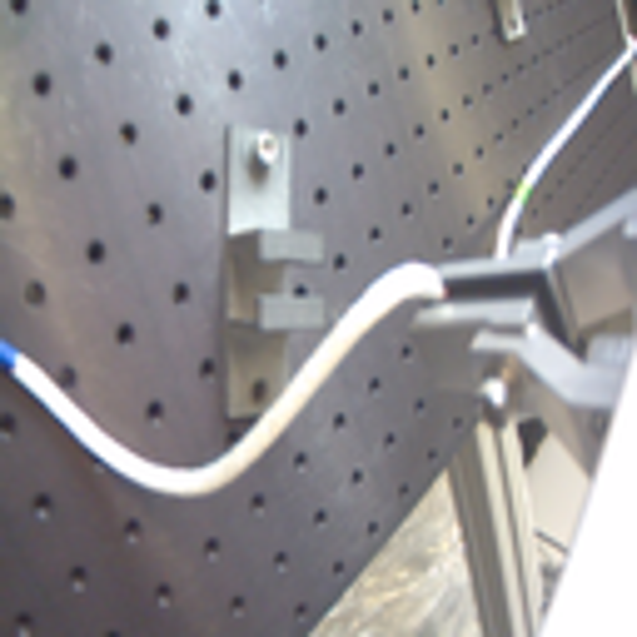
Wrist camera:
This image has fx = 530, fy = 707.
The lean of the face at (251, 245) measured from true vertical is 3°.
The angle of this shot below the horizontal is 53°.
